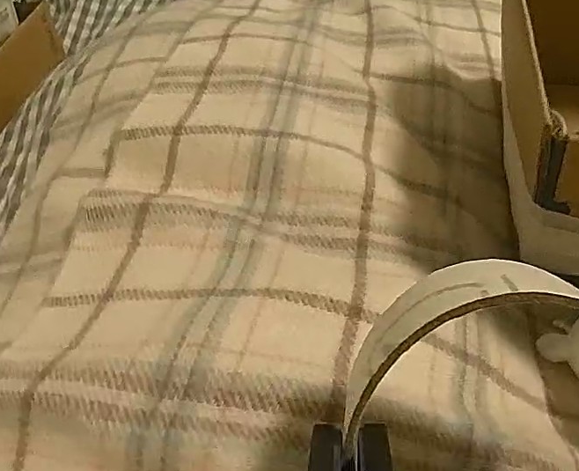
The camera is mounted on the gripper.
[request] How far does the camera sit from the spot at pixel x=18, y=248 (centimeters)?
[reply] It's about 24.6 centimeters away.
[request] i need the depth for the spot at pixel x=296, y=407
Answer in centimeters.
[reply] Maybe 15.1 centimeters.
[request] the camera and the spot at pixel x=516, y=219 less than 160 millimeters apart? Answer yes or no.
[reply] no
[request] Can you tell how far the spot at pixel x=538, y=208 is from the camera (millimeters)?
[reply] 204 millimeters, roughly.
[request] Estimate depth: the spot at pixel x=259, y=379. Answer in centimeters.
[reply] Maybe 15.8 centimeters.
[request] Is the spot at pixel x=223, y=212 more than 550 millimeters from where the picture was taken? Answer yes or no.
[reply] no
